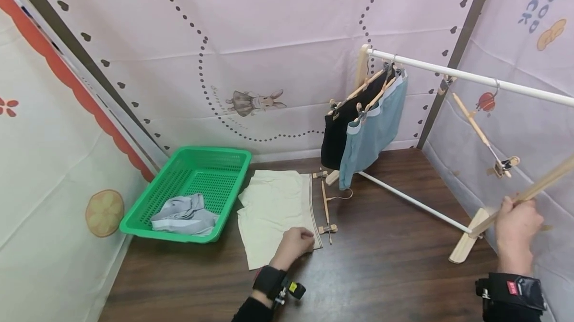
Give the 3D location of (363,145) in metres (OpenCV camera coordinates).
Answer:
(0.188, -0.043, 0.560)

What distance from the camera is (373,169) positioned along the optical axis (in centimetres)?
83.7

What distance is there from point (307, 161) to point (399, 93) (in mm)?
410

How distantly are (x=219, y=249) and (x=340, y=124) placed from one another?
497mm

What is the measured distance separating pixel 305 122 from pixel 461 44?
49.1 cm

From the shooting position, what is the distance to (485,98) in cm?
56.0

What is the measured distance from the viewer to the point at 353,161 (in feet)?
1.799

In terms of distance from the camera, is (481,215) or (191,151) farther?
(191,151)

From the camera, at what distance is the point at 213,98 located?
0.682m

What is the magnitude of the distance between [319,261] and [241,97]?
549 millimetres

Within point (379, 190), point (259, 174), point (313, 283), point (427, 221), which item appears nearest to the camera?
point (313, 283)

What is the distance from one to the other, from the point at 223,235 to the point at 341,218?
34.6cm

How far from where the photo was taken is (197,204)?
2.489ft

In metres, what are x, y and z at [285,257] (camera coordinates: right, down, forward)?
(-0.002, 0.232, 0.505)

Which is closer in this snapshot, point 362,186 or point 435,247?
point 435,247

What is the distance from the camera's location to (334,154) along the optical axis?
59.1 centimetres

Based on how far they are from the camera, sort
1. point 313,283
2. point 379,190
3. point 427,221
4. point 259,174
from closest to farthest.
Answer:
point 313,283 → point 427,221 → point 379,190 → point 259,174

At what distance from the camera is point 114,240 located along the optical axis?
0.656 meters

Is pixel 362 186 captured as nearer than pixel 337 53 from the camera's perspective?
No

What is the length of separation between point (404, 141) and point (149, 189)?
2.887 ft

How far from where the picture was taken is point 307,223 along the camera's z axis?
67.7 centimetres

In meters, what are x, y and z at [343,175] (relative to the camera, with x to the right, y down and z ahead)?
(0.141, 0.040, 0.576)

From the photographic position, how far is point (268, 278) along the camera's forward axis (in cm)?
47.5
